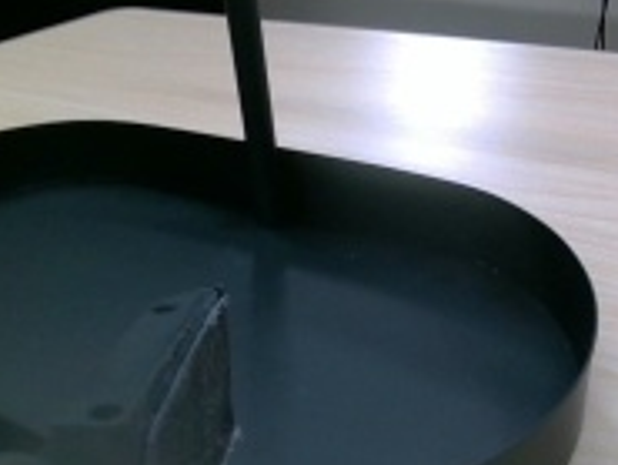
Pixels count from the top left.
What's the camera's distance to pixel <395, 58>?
Its depth is about 52.3 cm.
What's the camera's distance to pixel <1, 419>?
Its depth is about 18.2 cm.
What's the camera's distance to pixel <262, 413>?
Its depth is about 20.6 cm.
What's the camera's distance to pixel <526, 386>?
Its depth is about 20.3 cm.
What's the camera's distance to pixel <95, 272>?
Its depth is about 28.6 cm.
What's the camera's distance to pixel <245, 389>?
Its depth is about 21.6 cm.
